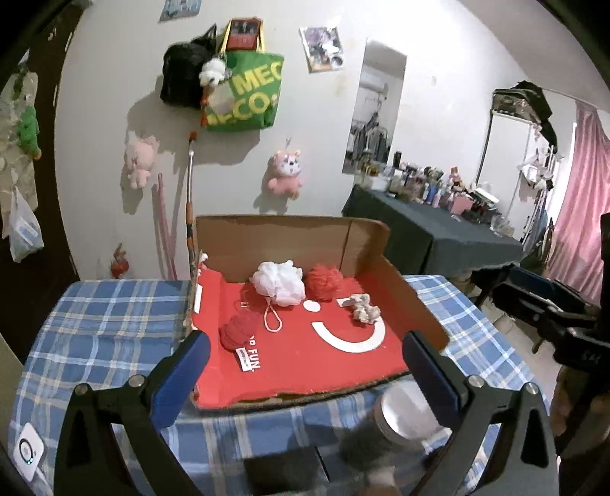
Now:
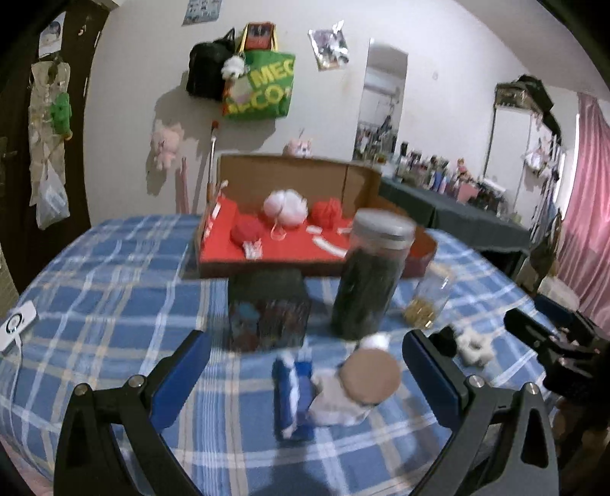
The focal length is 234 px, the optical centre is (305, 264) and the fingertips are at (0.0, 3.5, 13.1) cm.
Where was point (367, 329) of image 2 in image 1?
[376, 466]
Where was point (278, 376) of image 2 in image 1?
out of view
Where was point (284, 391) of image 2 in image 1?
out of view
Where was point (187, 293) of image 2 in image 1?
[191, 436]
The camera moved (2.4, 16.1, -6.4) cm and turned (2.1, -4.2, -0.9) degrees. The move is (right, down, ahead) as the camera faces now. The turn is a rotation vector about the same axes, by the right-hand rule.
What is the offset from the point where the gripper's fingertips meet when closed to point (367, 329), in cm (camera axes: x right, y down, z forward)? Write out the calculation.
Match in image 1: (376, 466)
Lens distortion: too large to triangulate
Depth by eye ≈ 22.9 cm
Right of the camera ≈ 6.4 cm
Down from the camera ≈ 6.6 cm
Offset = (right, down, depth) - fingertips = (6.4, 6.6, 22.9) - (0.0, 3.5, 13.1) = (6.4, 3.1, 9.8) cm
Between the fingers? no
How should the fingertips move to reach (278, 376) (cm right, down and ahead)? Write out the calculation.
Match in image 1: out of view, so can't triangulate
Depth by eye ≈ 18.4 cm
Right of the camera ≈ -2.3 cm
Down from the camera ≈ 9.6 cm
Offset = (right, down, depth) - fingertips = (-2.3, 9.6, 18.4) - (0.0, 3.5, 13.1) = (-2.3, 6.1, 5.3) cm
Between the fingers? no
